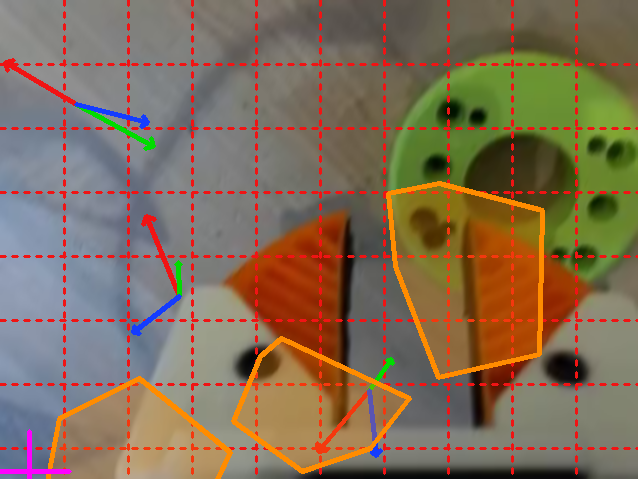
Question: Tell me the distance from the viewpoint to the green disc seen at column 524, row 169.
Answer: Roughly 20.9 cm.

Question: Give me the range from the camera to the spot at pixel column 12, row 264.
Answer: It's 25.5 cm away.

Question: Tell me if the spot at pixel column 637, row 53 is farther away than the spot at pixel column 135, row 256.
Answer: nope

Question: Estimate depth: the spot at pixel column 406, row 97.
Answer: 20.9 cm.

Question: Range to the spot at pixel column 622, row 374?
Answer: Estimated at 13.4 cm.

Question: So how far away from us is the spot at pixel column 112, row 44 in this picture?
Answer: 21.9 cm.

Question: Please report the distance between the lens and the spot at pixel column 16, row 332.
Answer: It's roughly 26.6 cm from the lens.

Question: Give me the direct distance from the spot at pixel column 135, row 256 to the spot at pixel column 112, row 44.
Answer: Best guess: 8.0 cm.

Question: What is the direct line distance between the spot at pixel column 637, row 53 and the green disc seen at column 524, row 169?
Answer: I get 5.5 cm.

